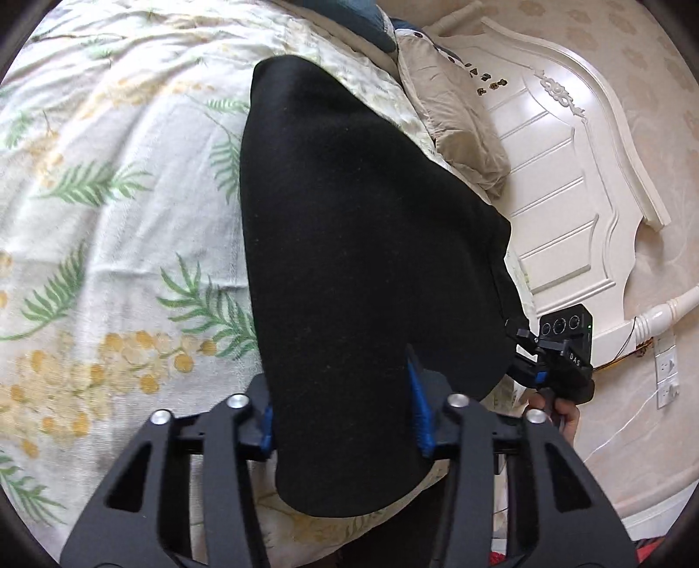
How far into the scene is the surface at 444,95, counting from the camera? about 487 millimetres
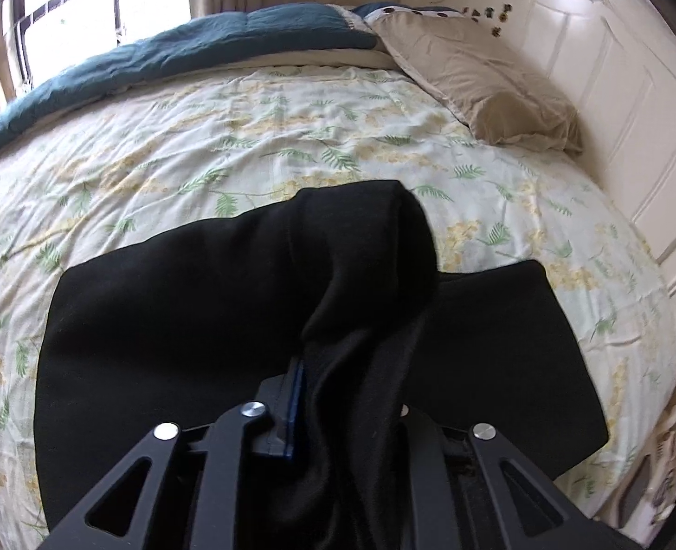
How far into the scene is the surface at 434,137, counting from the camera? about 347 millimetres
